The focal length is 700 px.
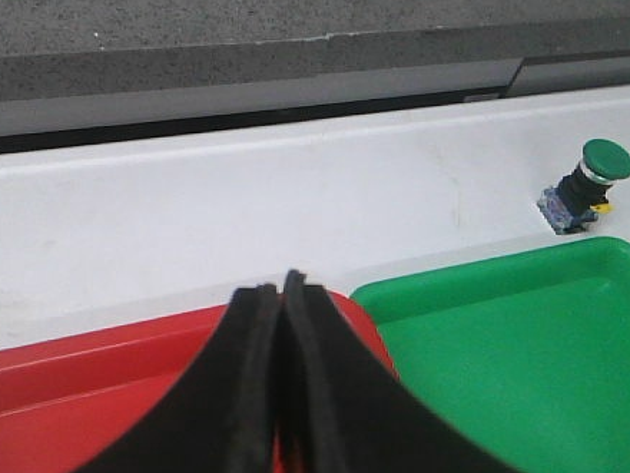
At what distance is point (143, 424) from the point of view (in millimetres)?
78

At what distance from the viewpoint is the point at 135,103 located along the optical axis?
51.9 centimetres

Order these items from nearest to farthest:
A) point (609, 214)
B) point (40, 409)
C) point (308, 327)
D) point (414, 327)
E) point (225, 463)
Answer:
point (225, 463), point (308, 327), point (40, 409), point (414, 327), point (609, 214)

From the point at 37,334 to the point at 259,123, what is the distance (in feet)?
0.826

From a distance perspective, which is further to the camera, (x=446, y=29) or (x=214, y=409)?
(x=446, y=29)

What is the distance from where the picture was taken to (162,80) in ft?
1.609

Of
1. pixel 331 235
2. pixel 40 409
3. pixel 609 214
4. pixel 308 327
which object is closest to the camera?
pixel 308 327

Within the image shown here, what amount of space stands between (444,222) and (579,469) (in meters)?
0.191

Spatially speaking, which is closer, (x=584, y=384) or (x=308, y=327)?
(x=308, y=327)

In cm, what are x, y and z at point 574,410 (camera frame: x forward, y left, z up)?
(48.4, -16.9, -11.2)

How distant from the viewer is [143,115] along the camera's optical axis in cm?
53.3

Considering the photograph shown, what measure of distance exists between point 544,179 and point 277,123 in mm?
234

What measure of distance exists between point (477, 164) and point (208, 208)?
239 mm

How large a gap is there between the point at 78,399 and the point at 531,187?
15.61 inches

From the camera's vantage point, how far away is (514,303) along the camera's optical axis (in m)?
0.527

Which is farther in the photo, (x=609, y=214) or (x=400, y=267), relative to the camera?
(x=609, y=214)

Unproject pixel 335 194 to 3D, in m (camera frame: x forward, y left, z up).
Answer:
(0.552, -0.016, 0.033)

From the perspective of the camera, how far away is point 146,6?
1.601ft

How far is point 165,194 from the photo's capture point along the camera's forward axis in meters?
0.515

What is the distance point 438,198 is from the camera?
57.3 cm

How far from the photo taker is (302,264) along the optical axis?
50.6 centimetres

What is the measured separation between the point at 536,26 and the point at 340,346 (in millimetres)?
549

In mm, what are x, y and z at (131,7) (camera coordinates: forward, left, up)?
(483, 131, 162)
